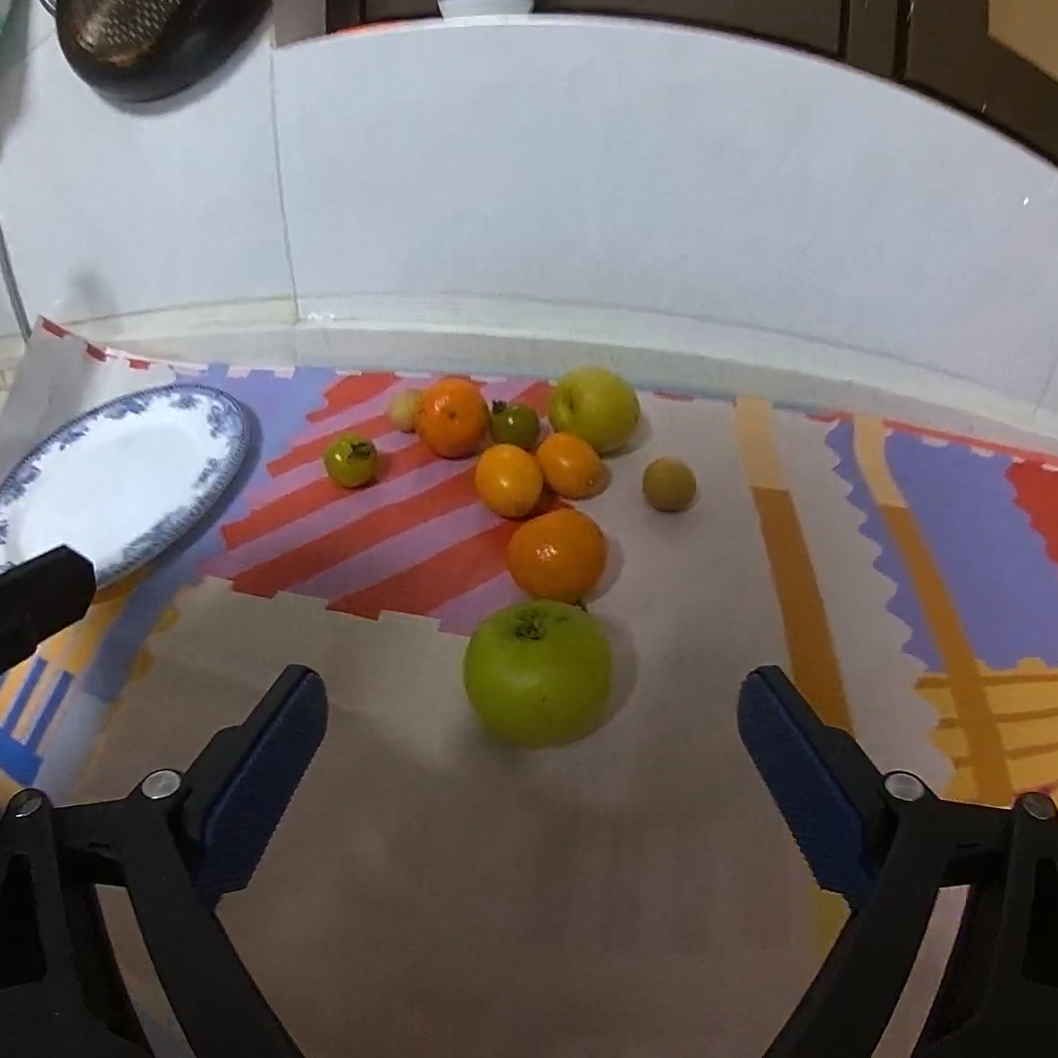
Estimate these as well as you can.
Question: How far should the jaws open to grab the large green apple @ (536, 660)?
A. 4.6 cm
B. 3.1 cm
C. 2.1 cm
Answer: A

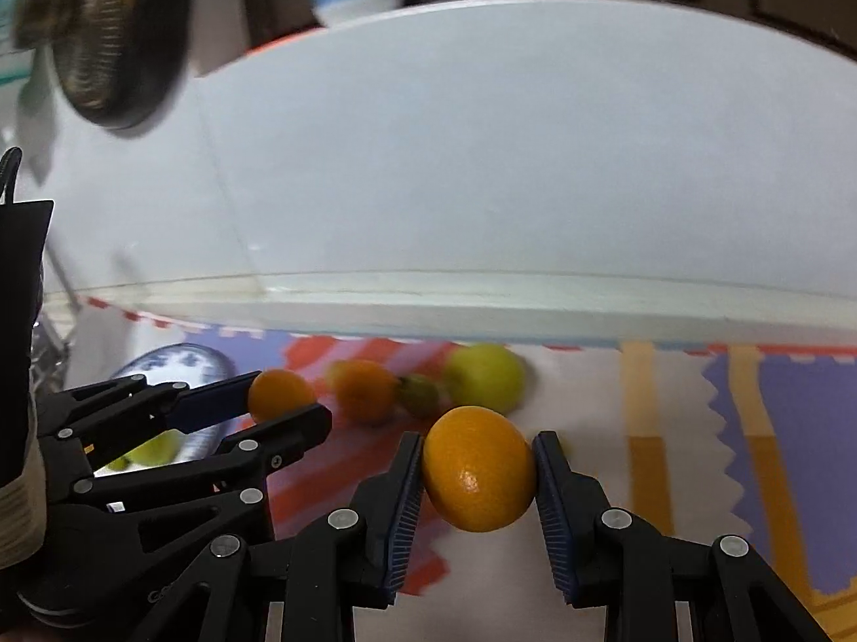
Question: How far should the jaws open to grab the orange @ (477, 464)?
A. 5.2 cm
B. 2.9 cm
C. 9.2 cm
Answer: B

